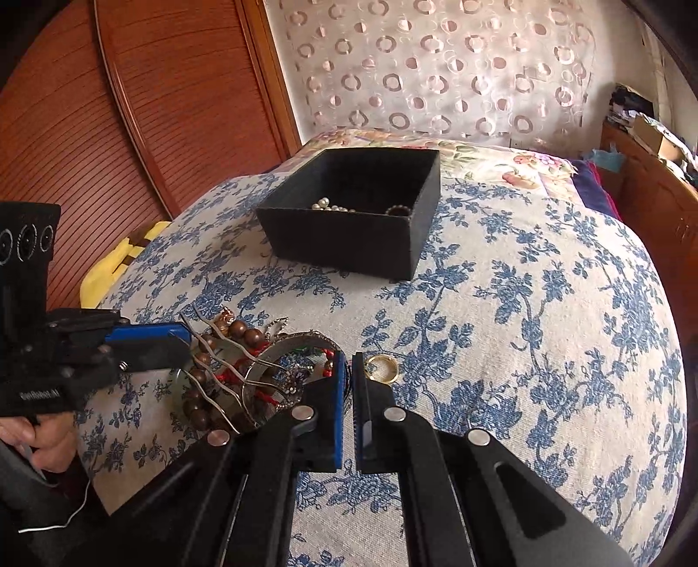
Depth of the spot at pixel x=490, y=213 from the viewer? [centimeters] Roughly is fine. 23
Quick one: the spot at pixel x=217, y=144 or the spot at pixel x=139, y=318, which is farther out from the camera? spot at pixel x=217, y=144
Which sits further from the lens, the spot at pixel x=446, y=275 or the spot at pixel x=190, y=138? spot at pixel x=190, y=138
What's the z-distance of the spot at pixel x=259, y=163 from the camera? [centimeters] Roughly is fine. 113
Distance of the spot at pixel x=374, y=480 from the lens? [centimeters] Roughly is fine. 11
Give me the direct distance from the spot at pixel x=446, y=275 to the spot at pixel x=374, y=480. [centimeters] Roughly is fine. 15
